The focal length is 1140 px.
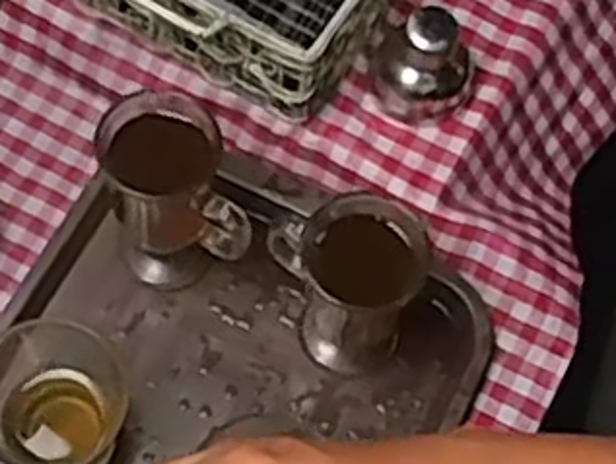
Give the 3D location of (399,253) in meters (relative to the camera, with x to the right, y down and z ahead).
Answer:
(0.053, 0.013, 0.667)

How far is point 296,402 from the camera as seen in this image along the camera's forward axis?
77.5 centimetres

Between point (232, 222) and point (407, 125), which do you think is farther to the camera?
point (407, 125)

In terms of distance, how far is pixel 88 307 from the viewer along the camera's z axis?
0.773m

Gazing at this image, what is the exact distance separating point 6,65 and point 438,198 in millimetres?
335

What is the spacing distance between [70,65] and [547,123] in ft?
1.161

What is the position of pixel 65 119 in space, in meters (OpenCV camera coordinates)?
(-0.179, -0.083, 0.840)

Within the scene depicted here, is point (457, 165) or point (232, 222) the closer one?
point (232, 222)

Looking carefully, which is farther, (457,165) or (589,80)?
(589,80)

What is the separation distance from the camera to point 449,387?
30.45 inches

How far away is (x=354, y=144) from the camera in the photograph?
78.6 centimetres

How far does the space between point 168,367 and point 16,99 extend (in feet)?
0.785

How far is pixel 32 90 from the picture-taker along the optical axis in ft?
2.772

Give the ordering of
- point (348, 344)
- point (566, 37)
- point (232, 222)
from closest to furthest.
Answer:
point (232, 222), point (348, 344), point (566, 37)

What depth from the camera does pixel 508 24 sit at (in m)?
0.836

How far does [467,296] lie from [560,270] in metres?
0.070

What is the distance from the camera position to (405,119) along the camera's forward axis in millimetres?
793

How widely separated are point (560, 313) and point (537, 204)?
0.104m

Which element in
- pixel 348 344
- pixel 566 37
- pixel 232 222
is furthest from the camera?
pixel 566 37

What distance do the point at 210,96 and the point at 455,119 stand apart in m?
0.172

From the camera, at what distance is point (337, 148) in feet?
2.582

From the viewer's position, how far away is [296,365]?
781mm

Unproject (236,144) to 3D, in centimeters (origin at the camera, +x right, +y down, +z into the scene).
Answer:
(-5.1, -6.2, 81.3)
